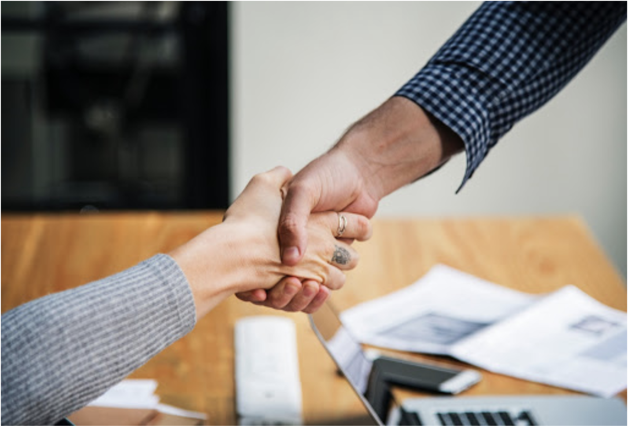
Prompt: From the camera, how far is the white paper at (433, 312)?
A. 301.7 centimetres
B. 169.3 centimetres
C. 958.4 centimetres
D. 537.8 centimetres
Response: B

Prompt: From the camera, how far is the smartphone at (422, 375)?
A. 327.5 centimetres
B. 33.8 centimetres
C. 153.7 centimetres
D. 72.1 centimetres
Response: C

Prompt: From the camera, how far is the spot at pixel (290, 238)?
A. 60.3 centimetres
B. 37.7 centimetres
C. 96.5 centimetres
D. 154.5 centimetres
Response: D

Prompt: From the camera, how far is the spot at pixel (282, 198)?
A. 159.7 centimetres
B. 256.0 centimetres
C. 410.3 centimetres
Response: A

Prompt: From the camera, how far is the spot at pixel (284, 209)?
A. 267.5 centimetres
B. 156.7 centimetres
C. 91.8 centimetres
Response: B

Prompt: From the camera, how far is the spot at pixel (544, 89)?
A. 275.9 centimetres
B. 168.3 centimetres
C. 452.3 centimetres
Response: B

